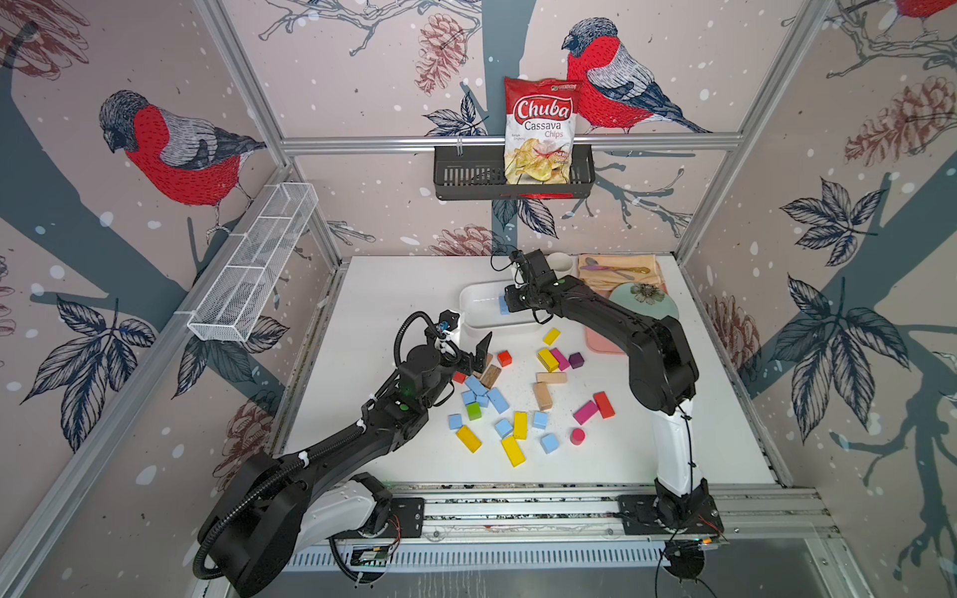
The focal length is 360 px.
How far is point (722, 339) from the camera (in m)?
1.070
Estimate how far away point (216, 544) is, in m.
0.384
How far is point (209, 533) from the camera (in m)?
0.419
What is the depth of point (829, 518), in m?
0.747
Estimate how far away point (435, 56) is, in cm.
82.1
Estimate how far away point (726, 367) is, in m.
1.020
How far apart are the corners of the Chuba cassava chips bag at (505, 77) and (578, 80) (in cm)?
17.1
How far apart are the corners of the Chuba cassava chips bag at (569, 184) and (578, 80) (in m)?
0.232
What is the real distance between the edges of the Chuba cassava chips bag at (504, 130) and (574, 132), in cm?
16.6
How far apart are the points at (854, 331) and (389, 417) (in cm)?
87.1
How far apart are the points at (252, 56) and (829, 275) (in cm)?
129.9
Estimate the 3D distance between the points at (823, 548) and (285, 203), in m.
1.403
